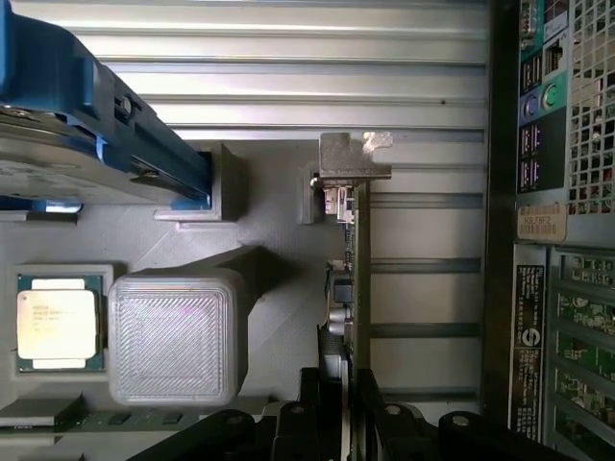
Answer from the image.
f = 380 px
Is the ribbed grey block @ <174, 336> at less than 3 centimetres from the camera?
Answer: nope
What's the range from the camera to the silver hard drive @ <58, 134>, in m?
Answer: 0.083 metres
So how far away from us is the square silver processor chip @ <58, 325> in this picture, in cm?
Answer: 20.0 centimetres
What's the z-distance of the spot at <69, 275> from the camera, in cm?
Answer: 20.5 centimetres
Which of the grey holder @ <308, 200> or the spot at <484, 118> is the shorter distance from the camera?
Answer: the grey holder @ <308, 200>
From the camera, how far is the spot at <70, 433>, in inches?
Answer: 7.5 inches
